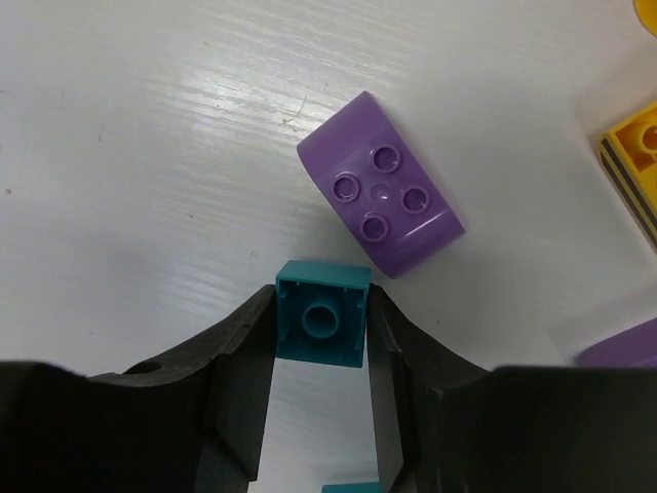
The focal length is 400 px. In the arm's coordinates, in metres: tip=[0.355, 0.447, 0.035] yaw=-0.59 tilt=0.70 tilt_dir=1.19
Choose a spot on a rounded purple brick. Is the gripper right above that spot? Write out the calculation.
Rounded purple brick: at (382, 198)
Where the gripper would land: (321, 295)
Error right in the picture ≈ 0.022 m
Error up in the picture ≈ 0.037 m
Picture right, in the arm's axes = (cos(yaw), sin(yaw)) = (cos(-0.59), sin(-0.59)) = (0.831, -0.556)
Picture up, in the arm's axes = (-sin(yaw), cos(yaw)) = (0.556, 0.831)
Move = error right · picture right + error up · picture up = 0.022 · (0.831, -0.556) + 0.037 · (0.556, 0.831) = (0.039, 0.019) m
Goal = tip + move = (0.355, 0.447) + (0.039, 0.019) = (0.394, 0.466) m
Length of the move = √(0.039² + 0.019²) = 0.043 m
Lined up (within 0.02 m)? 0.043 ≥ 0.02, so no
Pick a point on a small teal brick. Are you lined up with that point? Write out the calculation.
Small teal brick: at (322, 326)
Where the gripper would land: (321, 295)
Error right in the picture ≈ 0.003 m
Error up in the picture ≈ -0.006 m
Picture right, in the arm's axes = (cos(yaw), sin(yaw)) = (cos(-0.59), sin(-0.59)) = (0.831, -0.556)
Picture up, in the arm's axes = (-sin(yaw), cos(yaw)) = (0.556, 0.831)
Move = error right · picture right + error up · picture up = 0.003 · (0.831, -0.556) + (-0.006) · (0.556, 0.831) = (-0.001, -0.007) m
Goal = tip + move = (0.355, 0.447) + (-0.001, -0.007) = (0.354, 0.440) m
Length of the move = √((-0.001)² + (-0.007)²) = 0.007 m
Lined up (within 0.02 m)? 0.007 < 0.02, so yes
